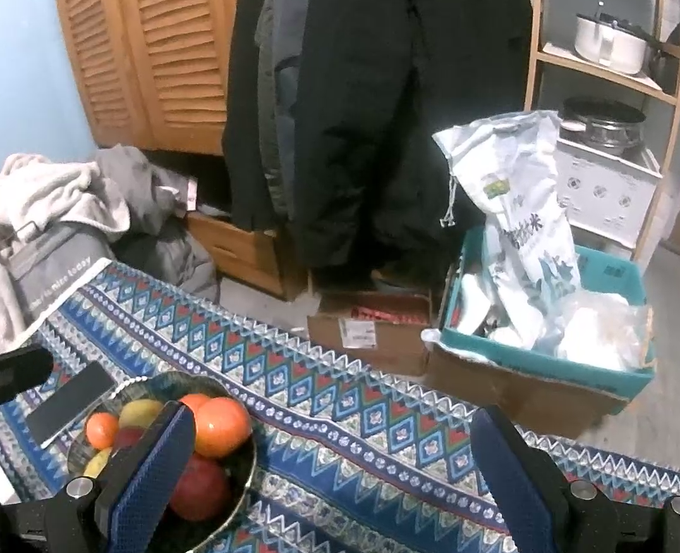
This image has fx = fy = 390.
| the dark phone at (69, 402) to the bowl at (199, 535) dist (millimetres) | 298 |
| the bowl at (199, 535) distance to camera (millimetres) | 297 |
| farther-by pixel (665, 219) vs the red fruit at (202, 488) (millimetres) | 473 |
| lens-to-dark phone at (69, 402) distance (millimetres) | 439 |
| depth reading for pixel (71, 259) (millimetres) | 619 |
| pixel (251, 366) or pixel (186, 105) in front | pixel (251, 366) |
| pixel (543, 275) z-depth (millimetres) | 527 |
| depth at pixel (217, 347) (millimetres) | 504 |
